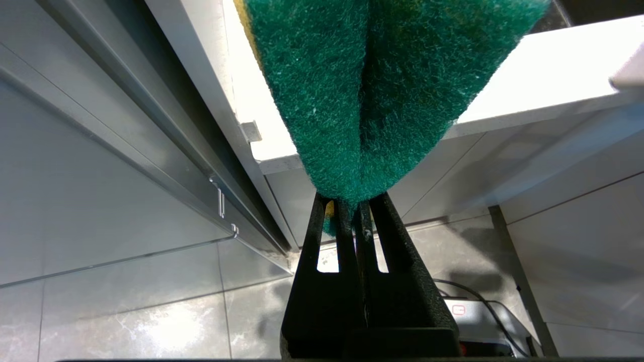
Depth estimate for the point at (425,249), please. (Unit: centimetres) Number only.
118.7
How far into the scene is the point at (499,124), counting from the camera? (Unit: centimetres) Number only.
42.1
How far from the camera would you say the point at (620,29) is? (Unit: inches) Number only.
17.5
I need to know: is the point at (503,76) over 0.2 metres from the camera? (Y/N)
Y
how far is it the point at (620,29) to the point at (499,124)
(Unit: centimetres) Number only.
22.3
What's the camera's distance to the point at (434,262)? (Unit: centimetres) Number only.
117.1
